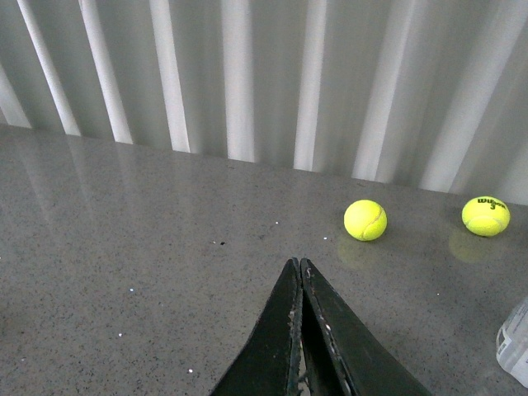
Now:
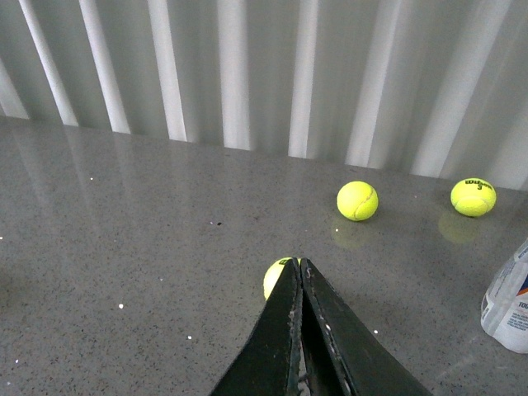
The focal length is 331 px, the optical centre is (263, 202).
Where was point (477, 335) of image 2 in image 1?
[492, 370]
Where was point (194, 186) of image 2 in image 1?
[197, 201]
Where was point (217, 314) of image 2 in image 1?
[219, 345]
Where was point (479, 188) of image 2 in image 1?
[492, 207]
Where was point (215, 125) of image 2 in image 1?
[219, 137]
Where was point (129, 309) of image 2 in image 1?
[129, 339]
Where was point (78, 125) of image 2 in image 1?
[80, 135]
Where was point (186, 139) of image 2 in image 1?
[189, 149]
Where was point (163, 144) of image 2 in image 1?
[166, 156]
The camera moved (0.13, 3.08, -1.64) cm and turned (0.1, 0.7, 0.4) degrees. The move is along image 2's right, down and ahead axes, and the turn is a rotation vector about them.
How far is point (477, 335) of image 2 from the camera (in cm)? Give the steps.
Same point in image 1: (492, 370)
Lens distortion: small
Corrected for the turn = (492, 370) rotated by (-0.1, -0.7, -0.4) degrees = (487, 368)
Disparity in y = 368 − 335 = 33 px
Pixels from centre = 368 − 202 = 166 px
Depth = (focal length × move down − pixels from centre × move ahead) / disparity = (331 × 3.08 − 166 × (-1.64)) / 33 = (1019.48 − (-272.24)) / 33 = 1291.72 / 33 = 39.1 cm
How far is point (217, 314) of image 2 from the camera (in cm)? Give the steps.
Same point in image 1: (219, 345)
Lens distortion: small
Corrected for the turn = (219, 345) rotated by (-0.1, -0.7, -0.4) degrees = (216, 346)
Disparity in y = 346 − 314 = 32 px
Pixels from centre = 346 − 202 = 144 px
Depth = (focal length × move down − pixels from centre × move ahead) / disparity = (331 × 3.08 − 144 × (-1.64)) / 32 = (1019.48 − (-236.16)) / 32 = 1255.64 / 32 = 39.2 cm
